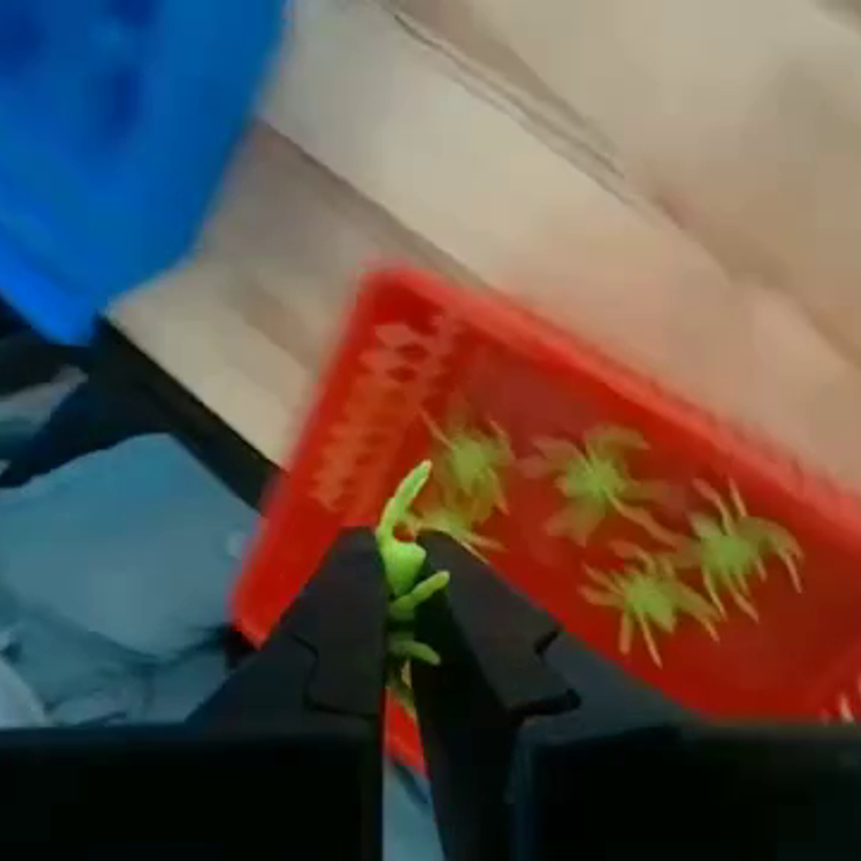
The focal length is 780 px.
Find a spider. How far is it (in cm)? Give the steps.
Position in the image: (735, 539)
Edges: (704, 579), (765, 519)
Span in pixels = √((765 − 704)² + (579 − 519)²) = 86 px
Physical span ≈ 2.2 cm
Distance from the camera = focal length × physical span ÷ span in pixels = 780 × 2.2 ÷ 86 = 20.0 cm
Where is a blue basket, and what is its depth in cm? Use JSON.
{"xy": [44, 132], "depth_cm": 27.1}
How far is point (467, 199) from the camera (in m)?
0.21
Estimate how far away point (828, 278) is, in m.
0.17
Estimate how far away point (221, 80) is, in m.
0.23
